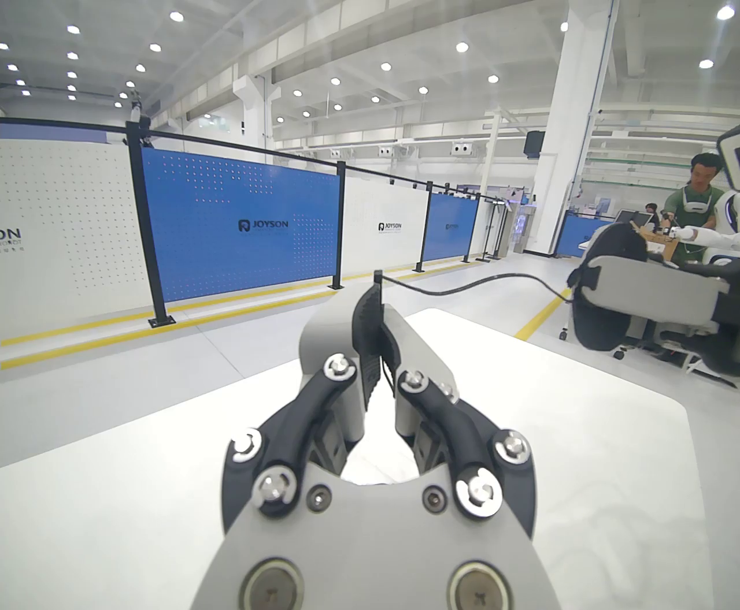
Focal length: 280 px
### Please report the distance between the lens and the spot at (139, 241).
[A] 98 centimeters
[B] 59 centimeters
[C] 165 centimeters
C

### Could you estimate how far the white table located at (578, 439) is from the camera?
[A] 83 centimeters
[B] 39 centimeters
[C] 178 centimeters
B

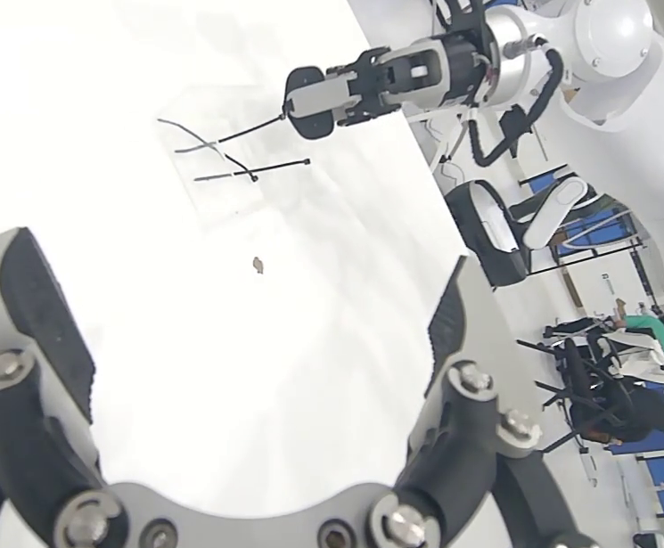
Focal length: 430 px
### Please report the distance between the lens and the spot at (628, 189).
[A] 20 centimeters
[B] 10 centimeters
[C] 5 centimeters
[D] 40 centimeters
D

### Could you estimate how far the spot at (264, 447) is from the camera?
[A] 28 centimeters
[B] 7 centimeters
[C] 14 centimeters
A

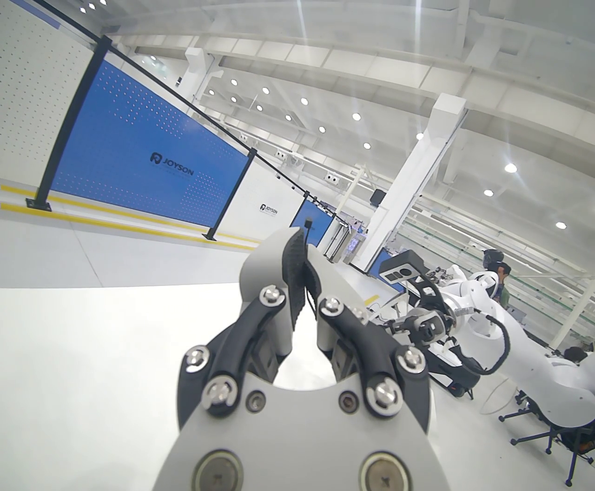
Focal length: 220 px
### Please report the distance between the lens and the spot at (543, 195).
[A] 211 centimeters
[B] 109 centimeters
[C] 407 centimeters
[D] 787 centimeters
C

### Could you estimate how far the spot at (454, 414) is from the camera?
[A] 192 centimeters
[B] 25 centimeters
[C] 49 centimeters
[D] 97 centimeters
A

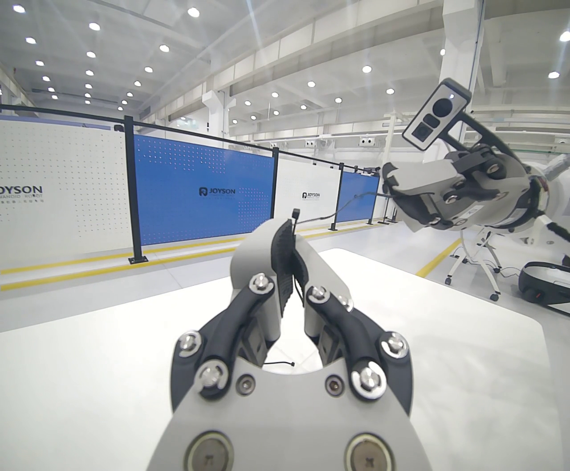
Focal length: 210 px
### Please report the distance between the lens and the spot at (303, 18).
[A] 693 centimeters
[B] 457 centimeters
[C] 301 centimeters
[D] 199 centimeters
B

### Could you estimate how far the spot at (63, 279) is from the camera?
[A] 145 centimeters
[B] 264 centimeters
A

